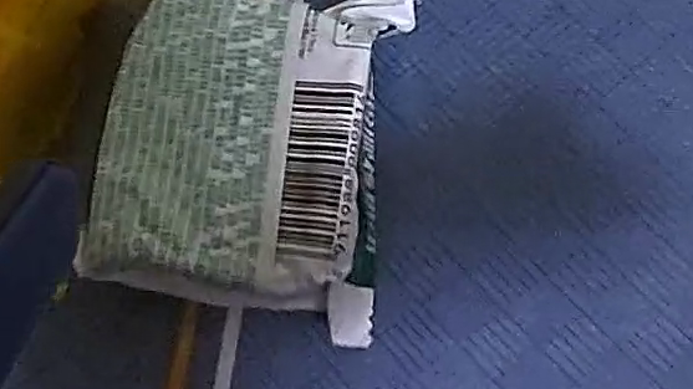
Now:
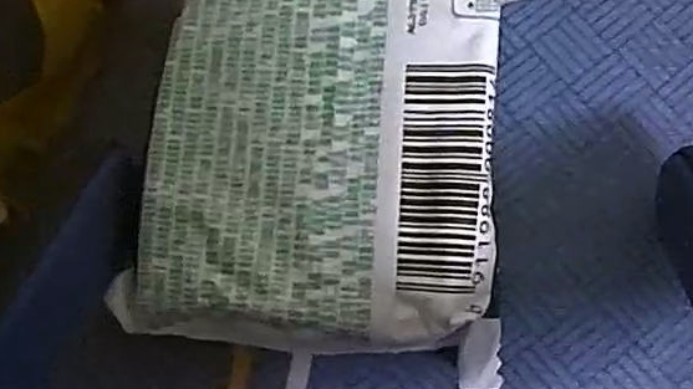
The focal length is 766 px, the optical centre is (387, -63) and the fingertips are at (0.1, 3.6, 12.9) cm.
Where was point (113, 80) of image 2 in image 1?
[92, 89]
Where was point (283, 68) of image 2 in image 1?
[204, 80]
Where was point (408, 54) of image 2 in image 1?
[298, 72]
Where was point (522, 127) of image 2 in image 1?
[407, 130]
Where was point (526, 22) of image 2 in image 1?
[412, 47]
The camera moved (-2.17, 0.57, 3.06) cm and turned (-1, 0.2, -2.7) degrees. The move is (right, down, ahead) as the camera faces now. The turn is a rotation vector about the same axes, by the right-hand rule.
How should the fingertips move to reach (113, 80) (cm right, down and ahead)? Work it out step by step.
In image 1: (92, 89)
Lens distortion: too large to triangulate
Depth ≈ 12.5 cm
Right of the camera ≈ -4.7 cm
Down from the camera ≈ 2.5 cm
From the fingertips = (right, down, depth) - fingertips = (-4.7, 2.5, 12.5) - (0.1, 3.6, 12.9) = (-4.8, -1.1, -0.4) cm
Between the fingers? maybe
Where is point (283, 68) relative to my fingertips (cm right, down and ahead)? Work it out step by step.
In image 1: (204, 80)
Lens distortion: too large to triangulate
Depth ≈ 11.0 cm
Right of the camera = (x - centre x) * depth / focal length = (283 - 387) * 11.0 / 766 = -1.5 cm
Down from the camera = (y - centre y) * depth / focal length = (68 - (-63)) * 11.0 / 766 = 1.9 cm
From the fingertips = (right, down, depth) - fingertips = (-1.5, 1.9, 11.0) - (0.1, 3.6, 12.9) = (-1.6, -1.7, -1.9) cm
Between the fingers? no
